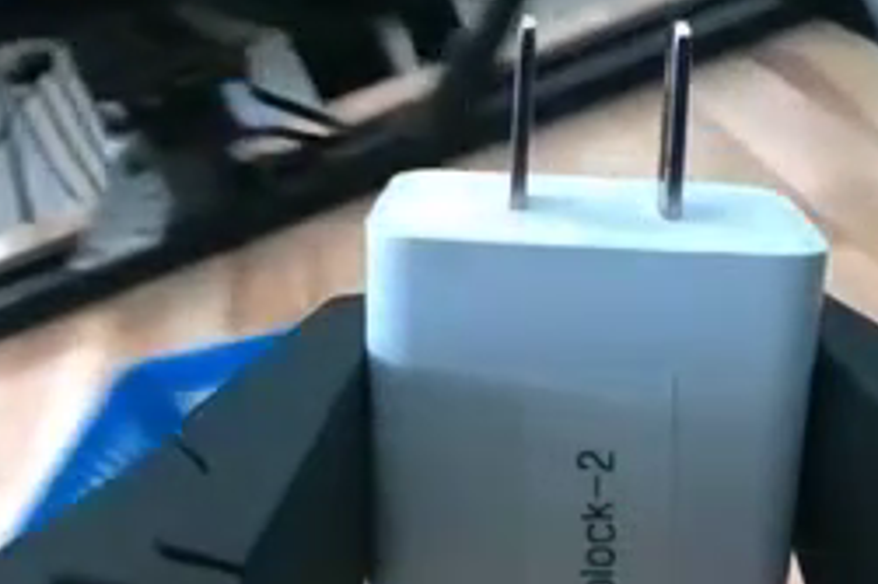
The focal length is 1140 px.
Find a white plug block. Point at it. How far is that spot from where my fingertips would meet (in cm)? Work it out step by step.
Where the fingertips would meet: at (584, 335), depth ≈ 11.0 cm
White plug block: at (596, 442), depth ≈ 8.4 cm
Forward = object depth - fingertip depth = 8.4 - 11.0 = -2.6 cm
Right of the fingertips ≈ -0.1 cm
Down from the fingertips ≈ 0.3 cm
Total distance = √(forward² + right² + down²) = √((-2.6)² + (-0.1)² + 0.3²) = 2.6 cm
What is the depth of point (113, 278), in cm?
62.3
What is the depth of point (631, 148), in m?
0.575
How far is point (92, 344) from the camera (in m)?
0.577
